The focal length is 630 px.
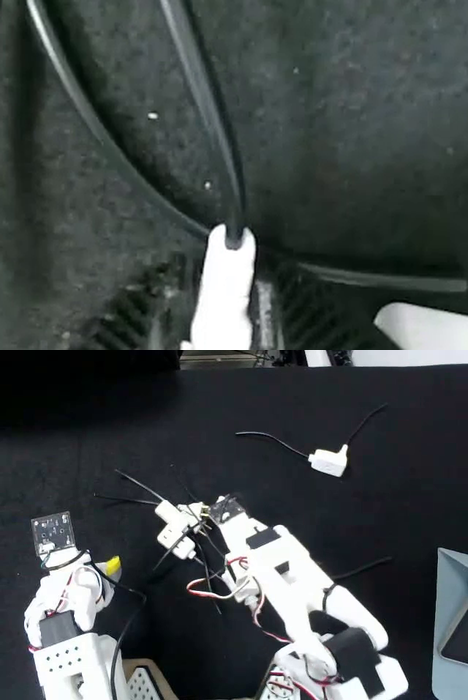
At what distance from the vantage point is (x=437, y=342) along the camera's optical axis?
121 mm

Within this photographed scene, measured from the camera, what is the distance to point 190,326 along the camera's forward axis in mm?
121

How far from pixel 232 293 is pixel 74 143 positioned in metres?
0.039

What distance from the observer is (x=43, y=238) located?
0.127 meters

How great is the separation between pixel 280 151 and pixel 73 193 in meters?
0.040

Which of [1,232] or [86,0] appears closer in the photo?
[86,0]

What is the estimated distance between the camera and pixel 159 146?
4.50 inches

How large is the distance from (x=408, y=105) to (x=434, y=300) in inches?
1.71

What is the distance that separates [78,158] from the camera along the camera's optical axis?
0.117 metres

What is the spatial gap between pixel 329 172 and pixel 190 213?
0.028 meters

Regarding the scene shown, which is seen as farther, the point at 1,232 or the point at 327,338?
the point at 1,232

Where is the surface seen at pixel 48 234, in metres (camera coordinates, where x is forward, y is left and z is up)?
(0.126, 0.036, -0.012)

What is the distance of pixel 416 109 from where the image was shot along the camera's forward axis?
0.107m

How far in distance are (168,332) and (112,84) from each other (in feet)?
0.147

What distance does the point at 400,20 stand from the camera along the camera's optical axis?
0.100 metres

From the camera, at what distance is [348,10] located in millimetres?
100

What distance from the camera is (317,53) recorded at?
0.104 meters

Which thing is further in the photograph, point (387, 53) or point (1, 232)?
point (1, 232)

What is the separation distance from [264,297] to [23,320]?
0.180 feet

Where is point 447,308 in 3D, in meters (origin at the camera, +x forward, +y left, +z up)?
(0.127, -0.043, -0.027)

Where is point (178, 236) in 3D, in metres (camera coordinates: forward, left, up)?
(0.124, 0.011, -0.012)
